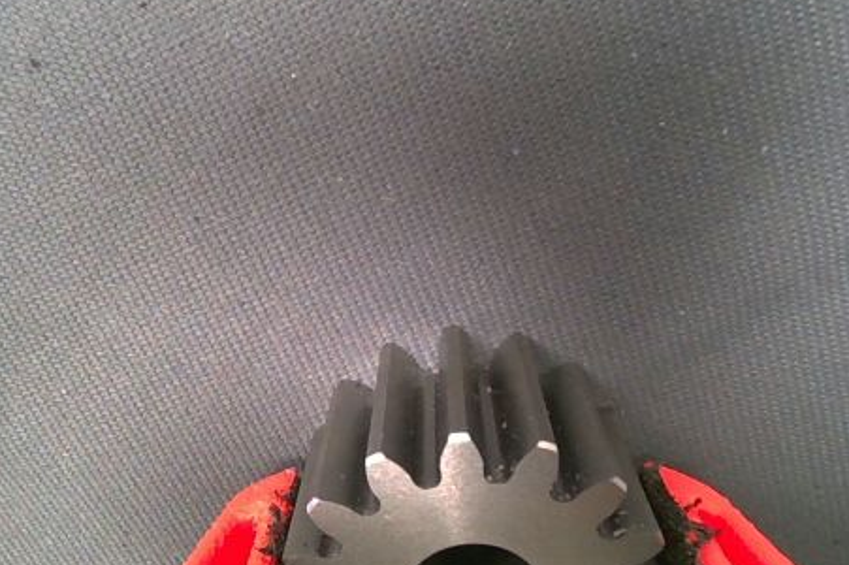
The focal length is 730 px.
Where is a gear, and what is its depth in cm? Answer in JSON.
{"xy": [480, 564], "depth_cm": 8.8}
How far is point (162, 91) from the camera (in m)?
0.080
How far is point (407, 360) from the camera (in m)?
0.091
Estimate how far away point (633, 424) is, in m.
0.096
